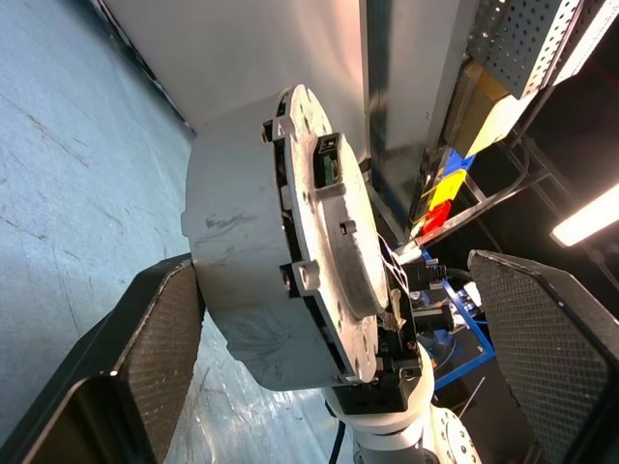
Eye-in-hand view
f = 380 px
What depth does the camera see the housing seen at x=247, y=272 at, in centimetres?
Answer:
8.5 centimetres
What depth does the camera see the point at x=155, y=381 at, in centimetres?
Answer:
6.7 centimetres
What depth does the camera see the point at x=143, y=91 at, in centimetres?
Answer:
52.5 centimetres
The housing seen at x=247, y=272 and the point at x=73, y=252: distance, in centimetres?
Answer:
14.5 centimetres
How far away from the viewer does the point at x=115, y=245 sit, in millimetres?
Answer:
231 millimetres
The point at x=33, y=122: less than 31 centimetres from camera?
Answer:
yes
